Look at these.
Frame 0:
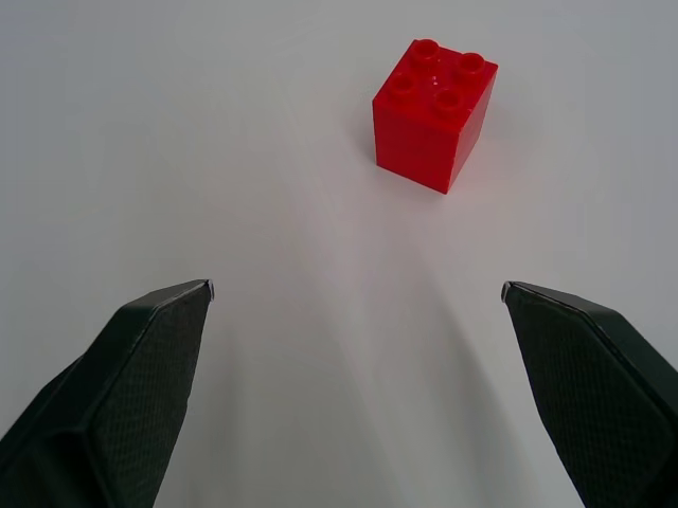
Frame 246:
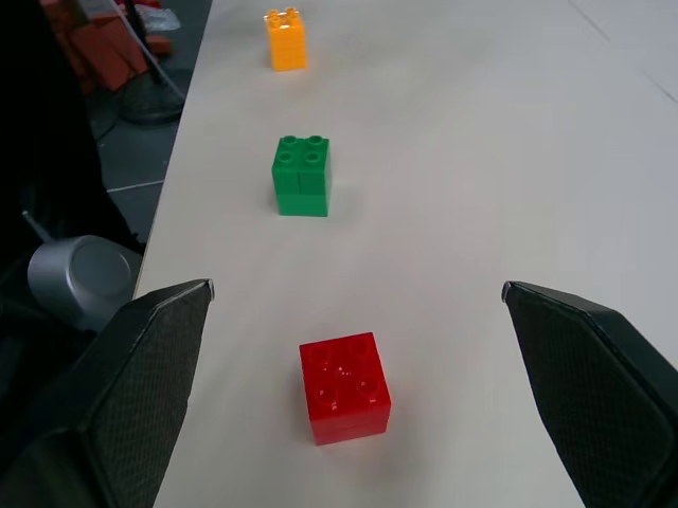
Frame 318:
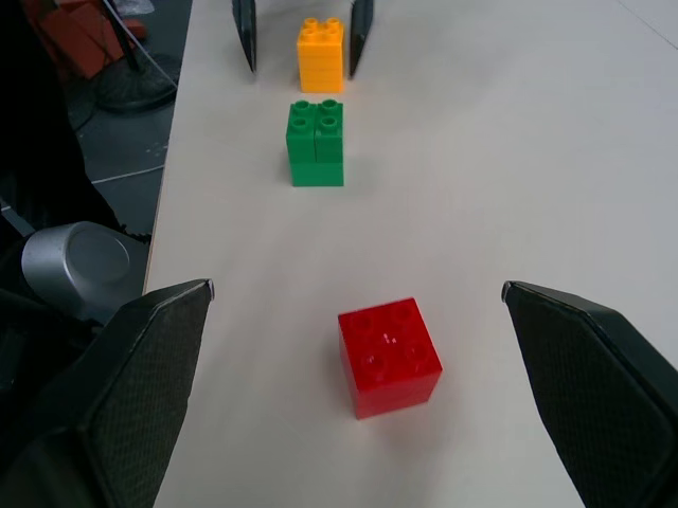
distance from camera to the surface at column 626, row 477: 0.062 meters
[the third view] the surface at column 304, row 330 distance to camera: 0.194 meters
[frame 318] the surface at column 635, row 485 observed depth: 0.060 meters
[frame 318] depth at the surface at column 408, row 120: 0.284 meters
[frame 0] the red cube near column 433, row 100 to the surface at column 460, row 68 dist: 0.013 meters
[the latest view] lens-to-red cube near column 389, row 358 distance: 0.148 meters
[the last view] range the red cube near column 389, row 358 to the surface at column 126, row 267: 0.308 meters
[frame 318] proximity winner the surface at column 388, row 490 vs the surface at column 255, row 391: the surface at column 388, row 490
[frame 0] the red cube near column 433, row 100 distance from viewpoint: 0.134 meters
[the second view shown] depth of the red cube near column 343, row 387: 0.156 meters
